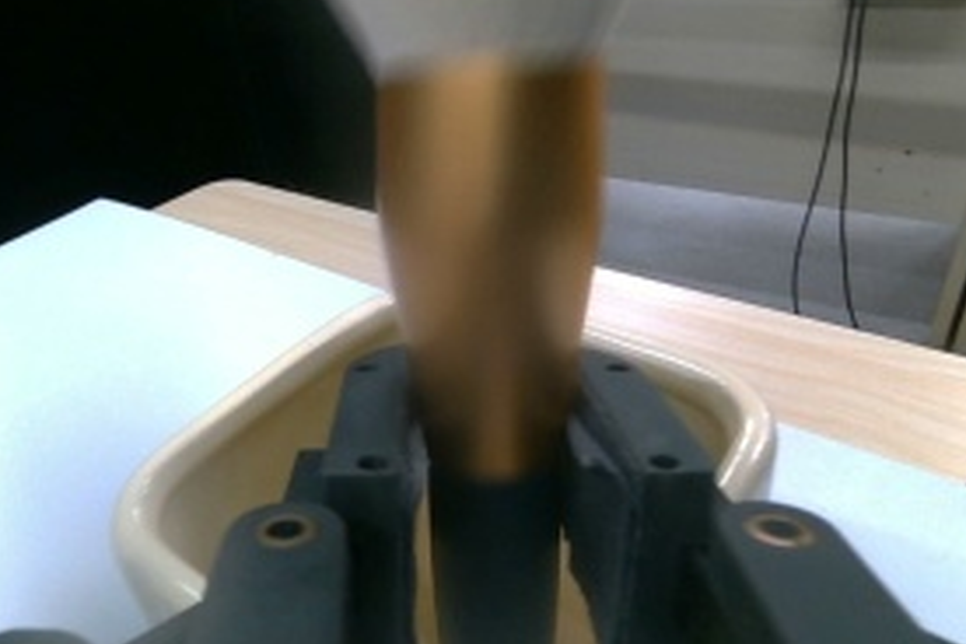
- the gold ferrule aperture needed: 0.9 in
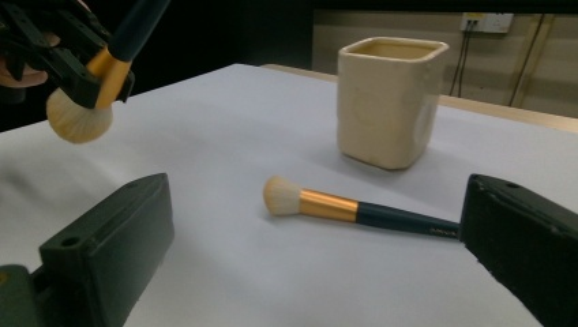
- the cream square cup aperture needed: 3.6 in
